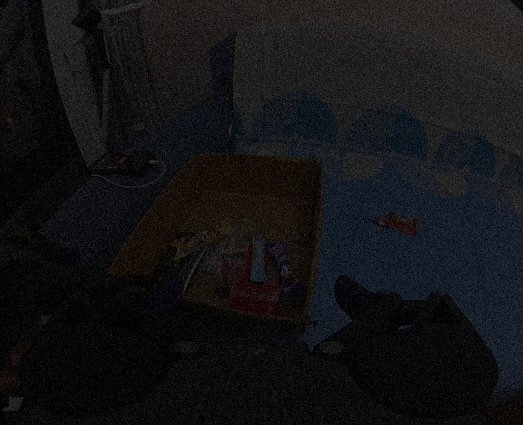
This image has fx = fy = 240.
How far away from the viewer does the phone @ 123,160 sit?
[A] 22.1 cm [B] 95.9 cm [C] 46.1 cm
[C]
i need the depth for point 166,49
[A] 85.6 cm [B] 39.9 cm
[A]
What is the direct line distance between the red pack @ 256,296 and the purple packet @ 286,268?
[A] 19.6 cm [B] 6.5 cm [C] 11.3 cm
[B]
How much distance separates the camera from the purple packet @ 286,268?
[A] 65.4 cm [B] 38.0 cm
[B]
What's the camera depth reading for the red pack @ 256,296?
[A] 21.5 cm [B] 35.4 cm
[B]
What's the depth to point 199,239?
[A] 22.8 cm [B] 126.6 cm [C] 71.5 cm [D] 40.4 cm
[D]
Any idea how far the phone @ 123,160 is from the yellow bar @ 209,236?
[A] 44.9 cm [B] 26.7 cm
[B]
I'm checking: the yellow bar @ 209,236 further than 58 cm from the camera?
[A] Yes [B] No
[B]
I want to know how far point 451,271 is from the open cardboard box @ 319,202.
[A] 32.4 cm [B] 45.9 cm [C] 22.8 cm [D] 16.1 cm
[A]
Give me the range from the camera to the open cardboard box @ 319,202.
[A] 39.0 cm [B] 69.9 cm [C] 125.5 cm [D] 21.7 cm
[A]
